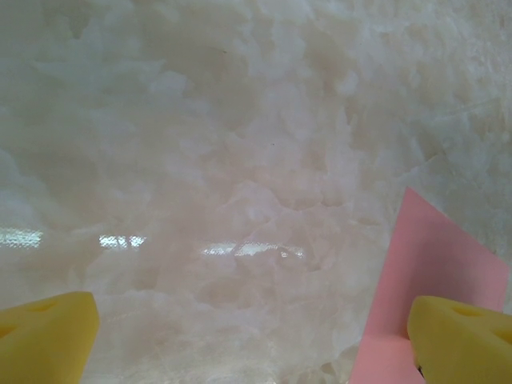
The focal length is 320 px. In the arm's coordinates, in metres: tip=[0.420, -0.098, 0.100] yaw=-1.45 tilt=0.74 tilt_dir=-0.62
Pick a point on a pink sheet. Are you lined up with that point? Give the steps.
Pink sheet: pixel (434, 259)
Going straight down, the gripper lands at: (168, 268)
Gap right in the picture: about 0.234 m
Gap up in the picture: about -0.009 m (as if seen from straight overhead; perspective puts the point's pixel above the landing spot)
Picture right, in the arm's axes = (cos(yaw), sin(yaw)) = (cos(-1.45), sin(-1.45)) = (0.121, -0.993)
Picture up, in the arm's axes = (-sin(yaw), cos(yaw)) = (0.993, 0.121)
Move = gap right * picture right + gap up * picture up = 0.234 * (0.121, -0.993) + (-0.009) * (0.993, 0.121) = (0.019, -0.233) m
New position = tip + move = (0.420, -0.098) + (0.019, -0.233) = (0.439, -0.331) m
Distance to move = sqrt(0.019^2 + (-0.233)^2) = 0.234 m
Lined up (within 0.02 m)? 0.234 >= 0.02, so no
